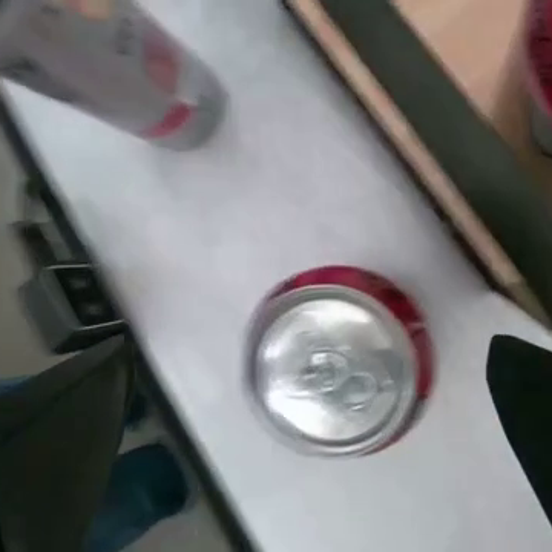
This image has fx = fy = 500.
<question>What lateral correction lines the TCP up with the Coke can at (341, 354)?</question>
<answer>Right: 1.2cm</answer>
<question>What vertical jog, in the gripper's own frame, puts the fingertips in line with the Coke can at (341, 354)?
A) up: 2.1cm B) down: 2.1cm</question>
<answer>B) down: 2.1cm</answer>
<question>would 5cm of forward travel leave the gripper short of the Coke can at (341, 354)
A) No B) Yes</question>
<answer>A) No</answer>
